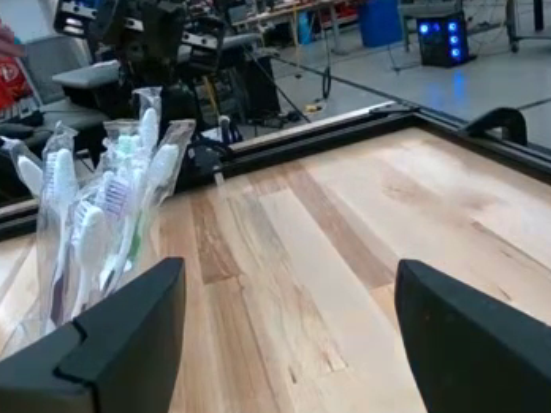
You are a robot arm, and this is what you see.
What's farther from the viewpoint: point (545, 239) or point (94, 130)?
point (94, 130)

How far is point (456, 189) located from point (357, 296)? (Unit: cm) Round it.
21

what's the real distance point (545, 239) to point (518, 21)
(Unit: cm) Round it.
561

Point (518, 21) further away than point (543, 162)?
yes

Point (431, 279) and point (357, 296): how much farther off is the second one? (Unit: cm) Round it.
33

For this image, is point (456, 189) less than 40 cm away from the camera?
no

